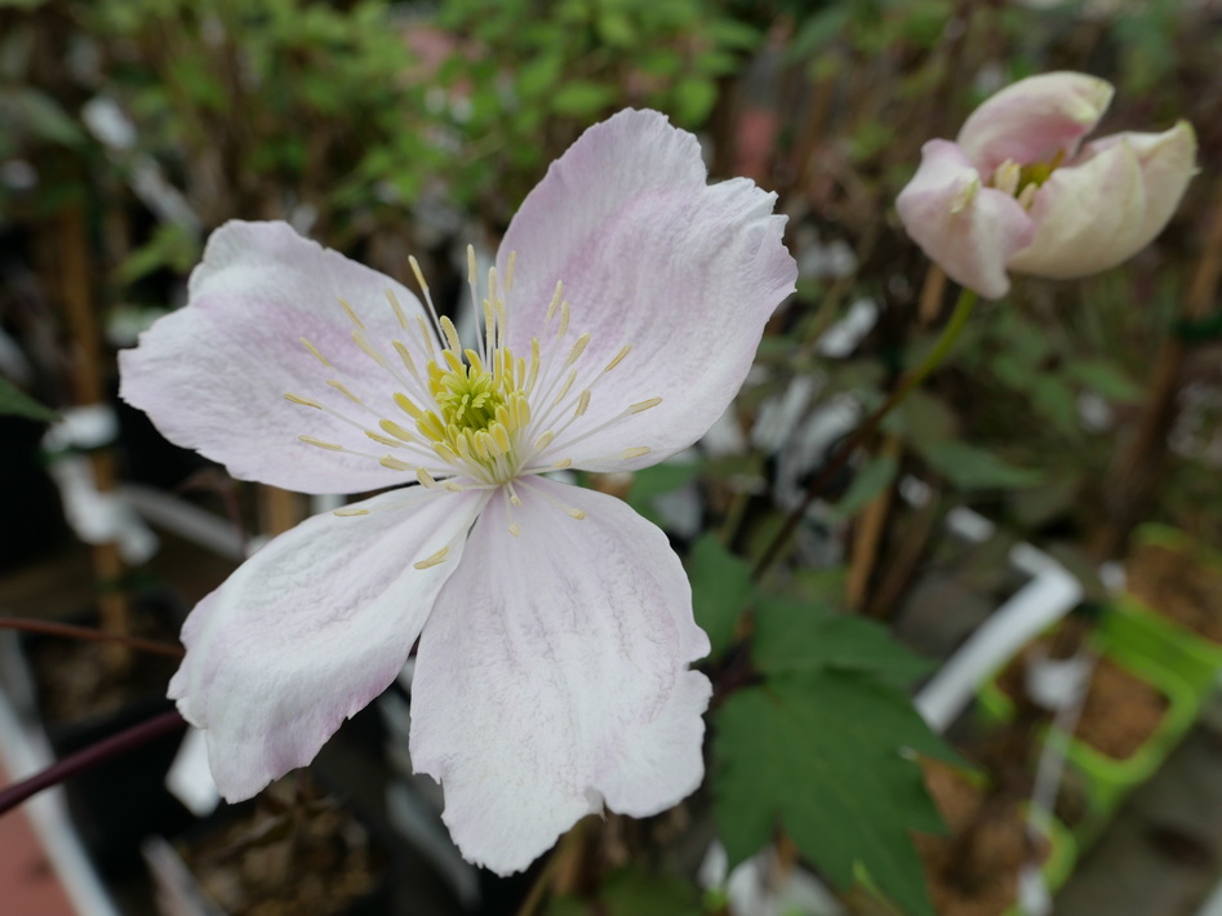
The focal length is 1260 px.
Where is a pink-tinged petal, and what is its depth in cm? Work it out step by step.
Pixel: (558, 676)
Endpoints: (511, 870), (600, 494)
Apparent size = sqrt((600 - 511)**2 + (870 - 494)**2) = 386 px
True size ~ 3.4 cm
Depth = focal length * true size / apparent size = 1260 * 3.4 / 386 = 11.1 cm
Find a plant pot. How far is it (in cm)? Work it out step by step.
Pixel: (123, 777)
Endpoints: (84, 617), (133, 872)
Apparent size = sqrt((133 - 84)**2 + (872 - 617)**2) = 260 px
True size ~ 5.8 cm
Depth = focal length * true size / apparent size = 1260 * 5.8 / 260 = 28.1 cm
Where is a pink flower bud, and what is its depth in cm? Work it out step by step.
Pixel: (1043, 186)
Endpoints: (901, 217), (1195, 152)
Apparent size = sqrt((1195 - 901)**2 + (217 - 152)**2) = 301 px
True size ~ 2.9 cm
Depth = focal length * true size / apparent size = 1260 * 2.9 / 301 = 12.1 cm
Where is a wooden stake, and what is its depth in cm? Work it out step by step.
Pixel: (92, 395)
Endpoints: (69, 205), (119, 666)
Apparent size = sqrt((119 - 69)**2 + (666 - 205)**2) = 464 px
True size ~ 9.8 cm
Depth = focal length * true size / apparent size = 1260 * 9.8 / 464 = 26.6 cm
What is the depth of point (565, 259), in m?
0.12
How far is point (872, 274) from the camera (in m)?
0.18
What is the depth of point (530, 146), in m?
0.24
